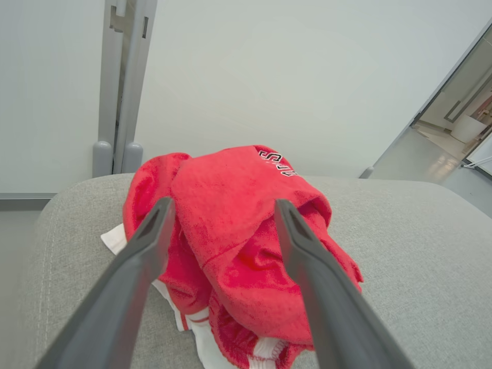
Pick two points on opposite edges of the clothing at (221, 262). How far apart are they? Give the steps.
Real size ≈ 14.3 cm
Edges: (177, 307), (304, 180)
Size in the image = √((304 - 177)² + (307 - 180)²) = 180 px
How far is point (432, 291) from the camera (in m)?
0.335
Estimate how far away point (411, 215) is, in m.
0.506
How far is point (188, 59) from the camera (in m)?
0.527
